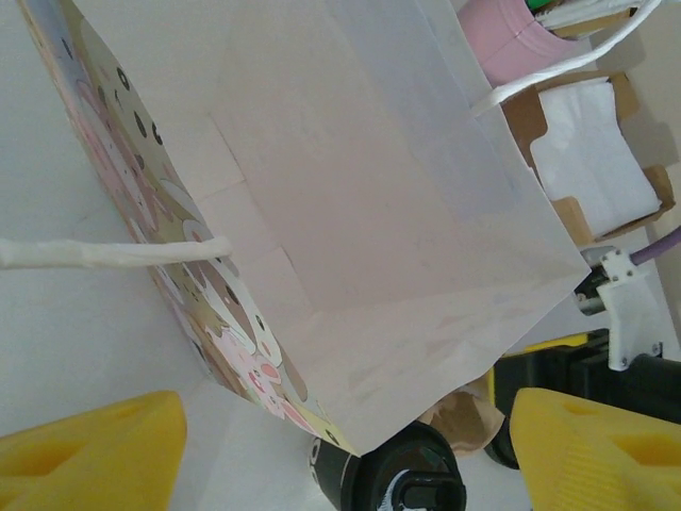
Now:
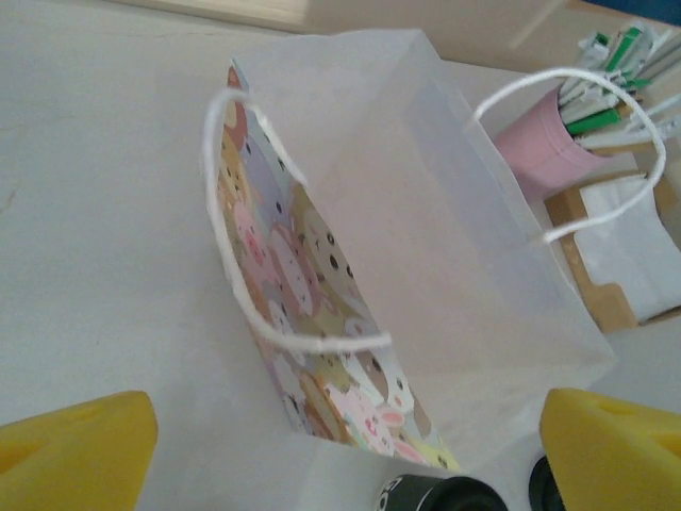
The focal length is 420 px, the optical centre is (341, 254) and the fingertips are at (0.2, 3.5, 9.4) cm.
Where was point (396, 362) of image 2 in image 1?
[247, 291]
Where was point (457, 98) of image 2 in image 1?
out of view
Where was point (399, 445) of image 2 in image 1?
[286, 407]
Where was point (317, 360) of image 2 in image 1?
[186, 294]
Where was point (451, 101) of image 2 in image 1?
out of view
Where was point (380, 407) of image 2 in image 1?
[255, 356]
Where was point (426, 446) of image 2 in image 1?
[309, 412]
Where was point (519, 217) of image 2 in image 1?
[459, 72]
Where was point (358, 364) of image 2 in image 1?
[217, 296]
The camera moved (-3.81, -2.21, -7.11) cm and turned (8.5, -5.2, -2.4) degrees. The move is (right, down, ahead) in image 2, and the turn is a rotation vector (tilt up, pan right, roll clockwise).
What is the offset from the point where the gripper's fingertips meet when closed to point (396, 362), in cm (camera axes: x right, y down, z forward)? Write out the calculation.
Same point in image 1: (247, 291)
Lens distortion: small
Without the rotation = (247, 291) rotated by (-8.5, 5.2, 2.4) degrees = (282, 351)
Parallax in x = 282 - 396 = -114 px
Pixels from centre = 282 - 341 = -59 px
Depth = (focal length * move right - pixels from centre * move ahead) / parallax = (420 * (-3.81) - (-59) * (-7.11)) / (-114) = (-1600.2 - 419.49) / (-114) = -2019.69 / (-114) = 17.7 cm
Right of the camera = (x - centre x) * depth / focal length = (396 - 341) * 17.7 / 420 = 2.3 cm
Down from the camera = (y - centre y) * depth / focal length = (362 - 254) * 17.7 / 420 = 4.6 cm
From the fingertips = (right, down, depth) - fingertips = (2.3, 4.6, 17.7) - (0.2, 3.5, 9.4) = (2.1, 1.1, 8.3) cm
If I closed now, would that point be between the fingertips? no
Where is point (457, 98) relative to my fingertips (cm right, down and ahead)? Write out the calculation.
Same point in image 1: out of view, so can't triangulate
Depth: about 24.0 cm
Right of the camera = (x - centre x) * depth / focal length = (457 - 341) * 24.0 / 420 = 6.6 cm
Down from the camera = (y - centre y) * depth / focal length = (98 - 254) * 24.0 / 420 = -8.9 cm
From the fingertips = (right, down, depth) - fingertips = (6.6, -8.9, 24.0) - (0.2, 3.5, 9.4) = (6.4, -12.4, 14.6) cm
If I closed now, would that point be between the fingertips? no
